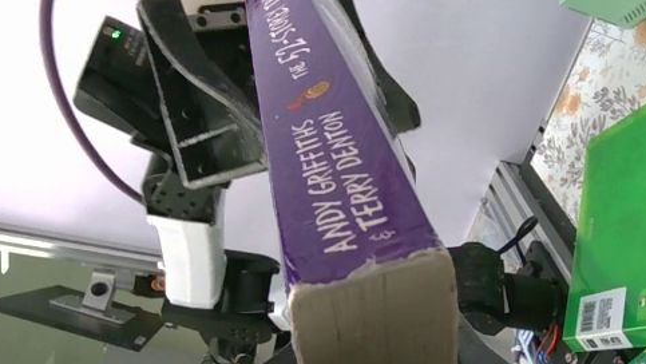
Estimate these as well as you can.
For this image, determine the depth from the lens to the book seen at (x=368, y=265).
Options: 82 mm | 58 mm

82 mm

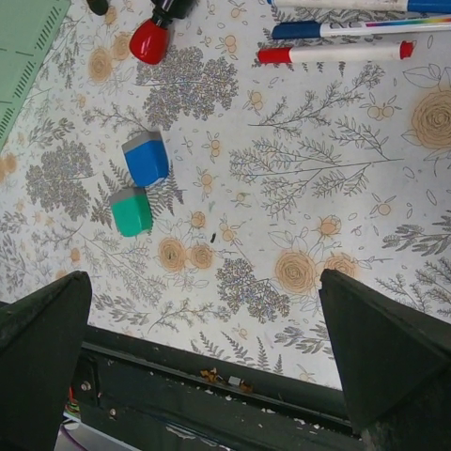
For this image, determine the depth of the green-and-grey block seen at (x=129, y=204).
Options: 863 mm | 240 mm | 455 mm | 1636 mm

455 mm

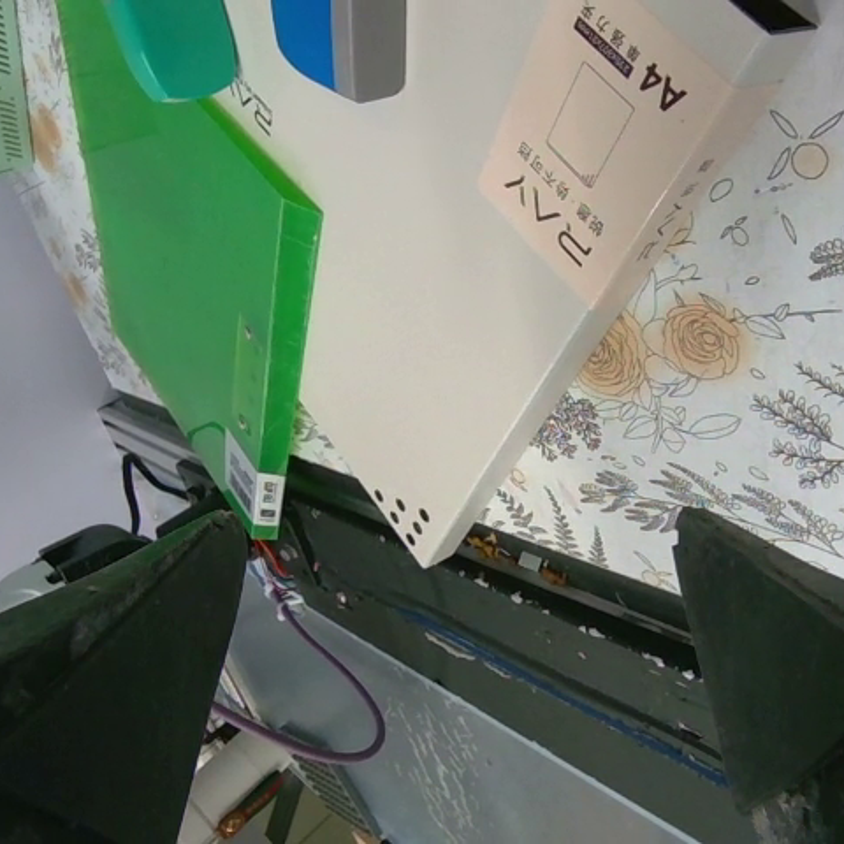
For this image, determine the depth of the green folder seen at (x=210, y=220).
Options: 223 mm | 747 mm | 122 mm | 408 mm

408 mm

